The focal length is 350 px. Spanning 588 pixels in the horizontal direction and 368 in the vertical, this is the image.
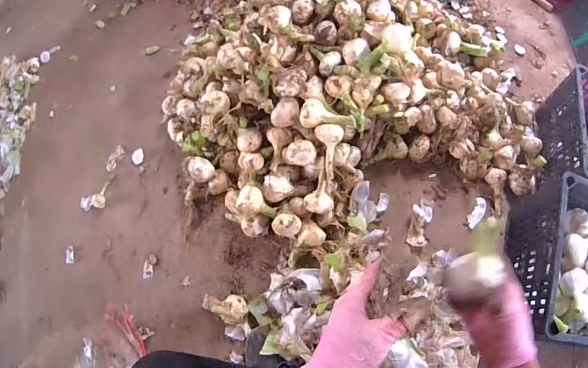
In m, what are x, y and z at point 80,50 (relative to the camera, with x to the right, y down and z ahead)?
(-0.779, -0.473, 1.016)

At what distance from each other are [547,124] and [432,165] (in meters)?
0.34

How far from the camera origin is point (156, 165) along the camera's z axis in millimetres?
815

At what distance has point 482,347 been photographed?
0.32 metres

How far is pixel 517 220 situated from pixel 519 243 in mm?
59

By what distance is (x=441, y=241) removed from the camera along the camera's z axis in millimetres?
687

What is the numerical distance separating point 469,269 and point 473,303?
0.140 ft

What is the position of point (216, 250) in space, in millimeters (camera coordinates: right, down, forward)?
(-171, 142, 737)

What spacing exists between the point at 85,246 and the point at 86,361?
0.941 feet

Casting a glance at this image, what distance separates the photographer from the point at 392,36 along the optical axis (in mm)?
601

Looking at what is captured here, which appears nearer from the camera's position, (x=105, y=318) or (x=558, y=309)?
(x=558, y=309)

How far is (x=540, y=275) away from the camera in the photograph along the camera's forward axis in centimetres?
48.9

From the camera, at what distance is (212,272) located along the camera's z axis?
71.9cm

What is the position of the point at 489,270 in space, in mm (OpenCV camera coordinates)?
(207, 93, 323)

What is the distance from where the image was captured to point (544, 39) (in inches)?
34.76

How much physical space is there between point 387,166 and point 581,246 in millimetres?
459

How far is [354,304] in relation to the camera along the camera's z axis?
0.29m

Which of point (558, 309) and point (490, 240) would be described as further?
point (490, 240)

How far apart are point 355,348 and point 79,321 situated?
2.451ft

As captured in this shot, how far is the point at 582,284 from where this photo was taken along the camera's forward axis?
0.47 m
